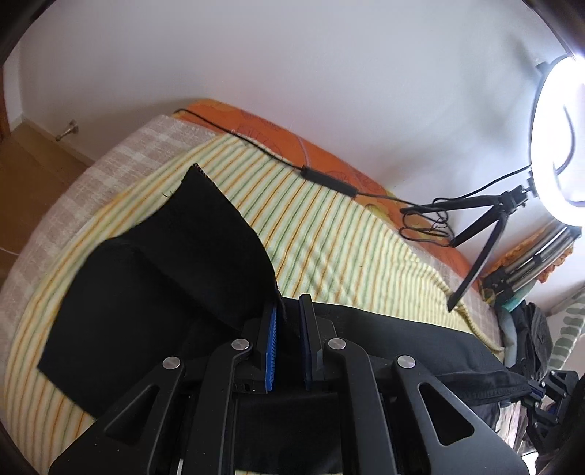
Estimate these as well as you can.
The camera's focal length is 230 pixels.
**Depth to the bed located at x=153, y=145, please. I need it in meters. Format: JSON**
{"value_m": 0.178}

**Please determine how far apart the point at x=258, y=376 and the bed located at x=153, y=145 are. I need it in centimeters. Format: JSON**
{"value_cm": 21.9}

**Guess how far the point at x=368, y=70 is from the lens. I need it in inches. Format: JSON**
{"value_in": 7.8}

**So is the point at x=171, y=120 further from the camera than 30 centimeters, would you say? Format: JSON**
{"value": false}

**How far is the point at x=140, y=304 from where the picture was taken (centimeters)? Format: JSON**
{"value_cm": 11.0}

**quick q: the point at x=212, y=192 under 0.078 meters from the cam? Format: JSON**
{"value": false}

